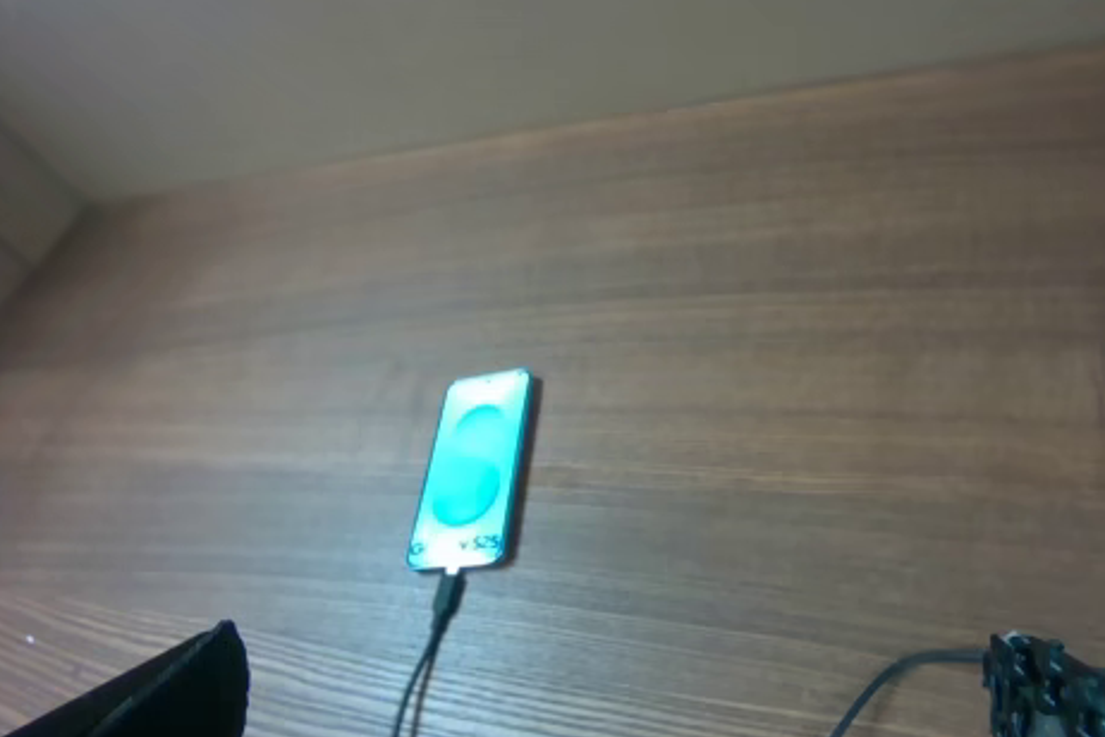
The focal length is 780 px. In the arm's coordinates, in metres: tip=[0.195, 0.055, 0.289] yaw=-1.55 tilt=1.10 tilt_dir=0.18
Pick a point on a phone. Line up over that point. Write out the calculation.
Phone: at (467, 508)
Spot straight below the gripper: below the picture
Offset right in the picture ≈ -0.197 m
Offset up in the picture ≈ 0.208 m
Picture right, in the arm's axes = (cos(yaw), sin(yaw)) = (cos(-1.55), sin(-1.55)) = (0.021, -1.000)
Picture up, in the arm's axes = (-sin(yaw), cos(yaw)) = (1.000, 0.021)
Move = offset right × picture right + offset up × picture up = -0.197 × (0.021, -1.000) + 0.208 × (1.000, 0.021) = (0.204, 0.201) m
New position = tip + move = (0.195, 0.055) + (0.204, 0.201) = (0.399, 0.256) m
Distance to move = √(0.204² + 0.201²) = 0.286 m
Lined up before moving (within 0.02 m)? 0.286 ≥ 0.02, so no
